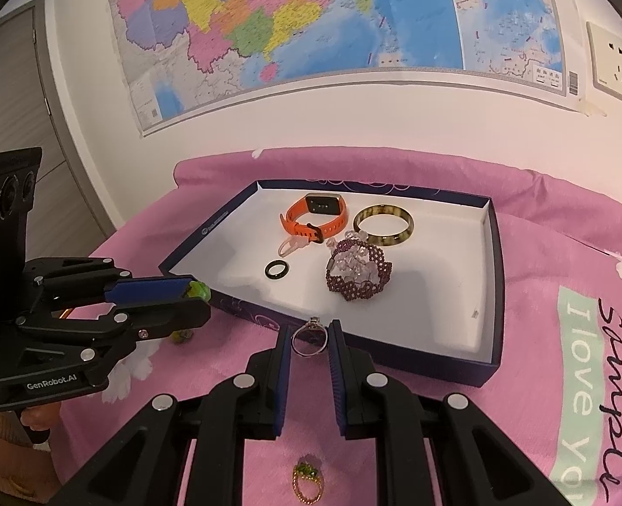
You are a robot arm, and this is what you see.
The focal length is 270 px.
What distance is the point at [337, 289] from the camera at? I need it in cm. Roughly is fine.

21 centimeters

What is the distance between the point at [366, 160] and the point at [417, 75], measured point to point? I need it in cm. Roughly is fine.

14 centimeters

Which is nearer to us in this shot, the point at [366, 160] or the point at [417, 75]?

the point at [417, 75]

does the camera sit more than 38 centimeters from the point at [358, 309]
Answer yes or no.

no

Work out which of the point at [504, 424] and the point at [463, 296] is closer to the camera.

the point at [504, 424]

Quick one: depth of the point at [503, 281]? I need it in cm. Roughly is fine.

15 centimeters

